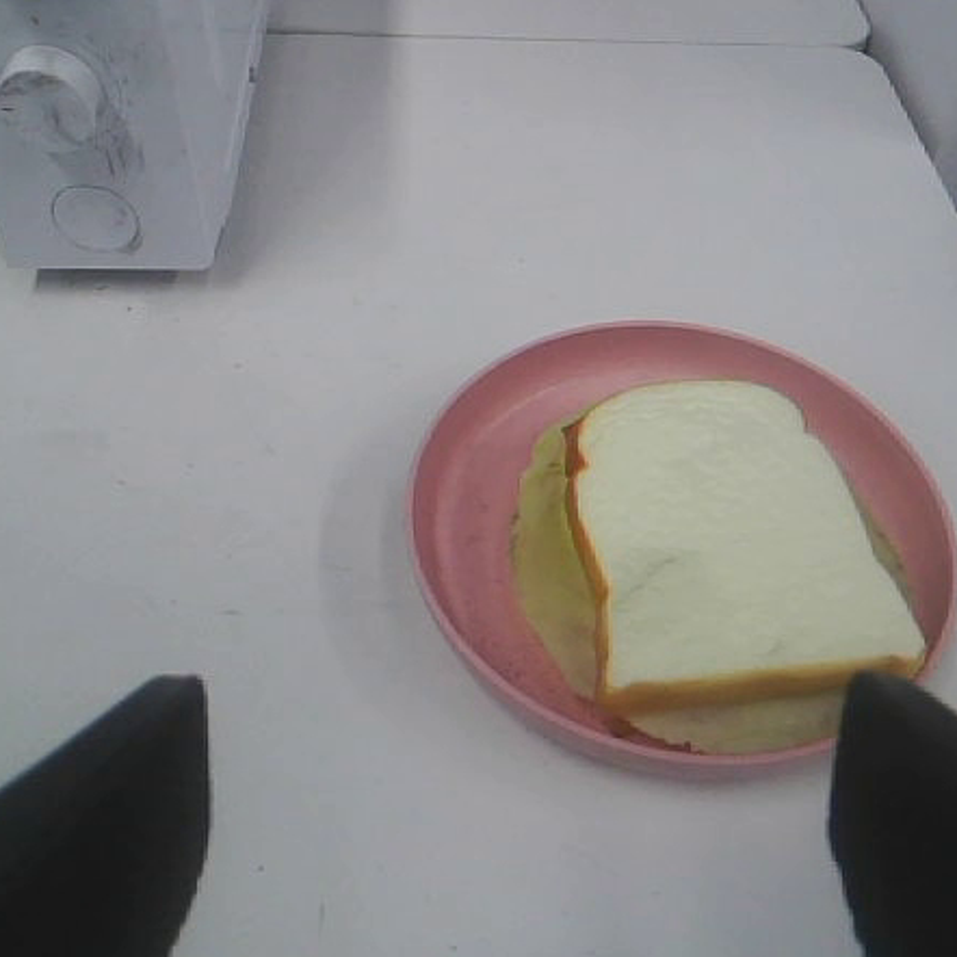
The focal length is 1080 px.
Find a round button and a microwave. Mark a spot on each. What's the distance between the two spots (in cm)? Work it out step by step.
Round button: at (96, 219), depth ≈ 48.1 cm
Microwave: at (76, 122), depth ≈ 42.5 cm
Difference in the image plane ≈ 2.9 cm
Depth difference = 48.1 - 42.5 = 5.6 cm
Straight-line distance = √(difference in the image plane² + depth difference²) = √(2.9² + 5.6²) = 6.3 cm
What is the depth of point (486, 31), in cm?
69.4
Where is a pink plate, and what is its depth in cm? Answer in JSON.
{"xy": [475, 453], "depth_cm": 45.0}
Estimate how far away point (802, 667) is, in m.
0.351
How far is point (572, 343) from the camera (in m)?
0.473
